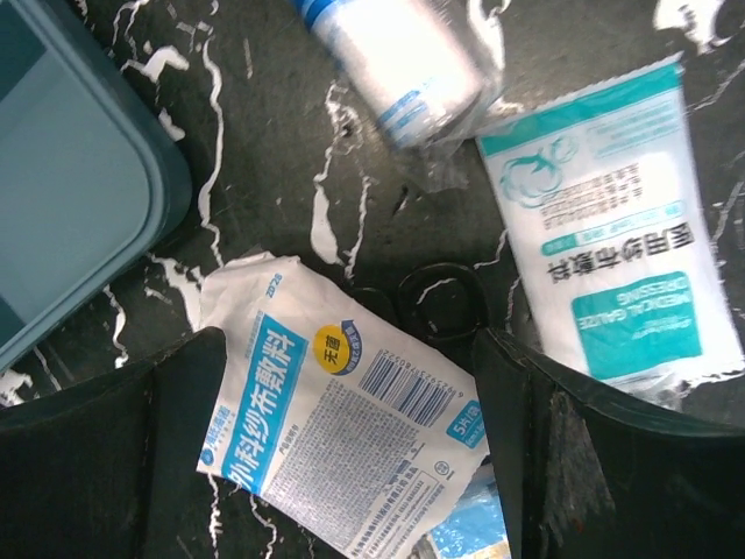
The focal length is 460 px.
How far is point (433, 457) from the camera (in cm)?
15.0
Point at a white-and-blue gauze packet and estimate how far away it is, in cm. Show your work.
Pixel: (349, 431)
Edges: (226, 350), (455, 503)
Size in pixels = sqrt((455 - 226)**2 + (503 - 350)**2) = 275 px
Physical size ~ 9.3 cm
Distance = focal length * physical size / size in pixels = 460 * 9.3 / 275 = 15.6 cm
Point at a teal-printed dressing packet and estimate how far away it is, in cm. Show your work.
Pixel: (605, 245)
Edges: (576, 96), (668, 391)
Size in pixels = sqrt((668 - 576)**2 + (391 - 96)**2) = 309 px
Physical size ~ 10.3 cm
Distance = focal length * physical size / size in pixels = 460 * 10.3 / 309 = 15.3 cm
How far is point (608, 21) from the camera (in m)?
0.13
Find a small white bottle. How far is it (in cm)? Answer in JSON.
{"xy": [396, 58], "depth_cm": 11.7}
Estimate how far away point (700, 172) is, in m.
0.14
